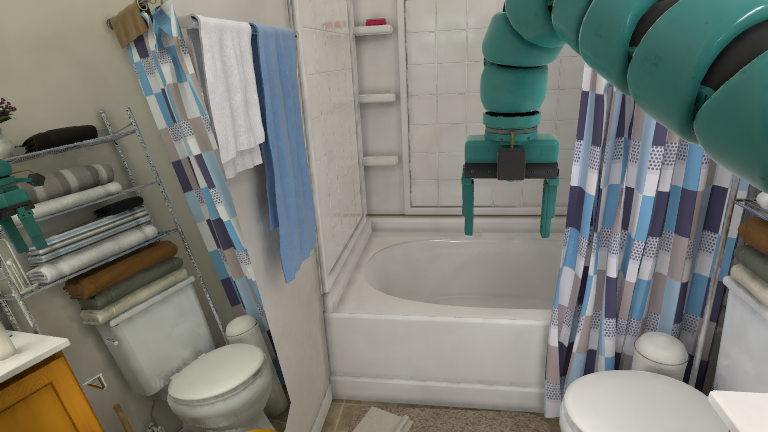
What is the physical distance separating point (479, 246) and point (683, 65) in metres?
2.316

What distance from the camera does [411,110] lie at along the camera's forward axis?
2.479 m

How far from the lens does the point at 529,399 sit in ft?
5.995

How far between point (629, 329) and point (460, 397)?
716 millimetres

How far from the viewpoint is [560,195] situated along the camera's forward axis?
251.4 centimetres

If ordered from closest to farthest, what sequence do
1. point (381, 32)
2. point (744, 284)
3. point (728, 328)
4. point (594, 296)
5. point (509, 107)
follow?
point (509, 107) → point (744, 284) → point (728, 328) → point (594, 296) → point (381, 32)

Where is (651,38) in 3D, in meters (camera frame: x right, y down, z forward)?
(0.180, -0.119, 0.300)

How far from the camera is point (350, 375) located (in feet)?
6.375

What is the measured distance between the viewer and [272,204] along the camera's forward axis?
47.17 inches

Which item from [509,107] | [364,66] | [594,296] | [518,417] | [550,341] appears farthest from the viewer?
[364,66]

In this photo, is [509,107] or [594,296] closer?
[509,107]

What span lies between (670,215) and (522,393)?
888 mm

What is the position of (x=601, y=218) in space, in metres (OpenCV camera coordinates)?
(0.740, 0.009, 1.521)

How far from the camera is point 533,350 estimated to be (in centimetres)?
176.6

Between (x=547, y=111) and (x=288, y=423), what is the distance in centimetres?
193.5

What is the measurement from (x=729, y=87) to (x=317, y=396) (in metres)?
1.802

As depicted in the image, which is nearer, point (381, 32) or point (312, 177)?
point (312, 177)

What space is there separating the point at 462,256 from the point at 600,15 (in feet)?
7.509

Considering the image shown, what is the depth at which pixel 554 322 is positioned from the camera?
1659mm

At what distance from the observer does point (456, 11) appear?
2.278m

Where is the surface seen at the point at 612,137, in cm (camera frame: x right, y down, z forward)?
(72.8, -25.0, 142.5)

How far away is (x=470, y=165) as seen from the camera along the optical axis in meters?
0.561

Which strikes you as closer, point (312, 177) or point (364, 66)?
point (312, 177)
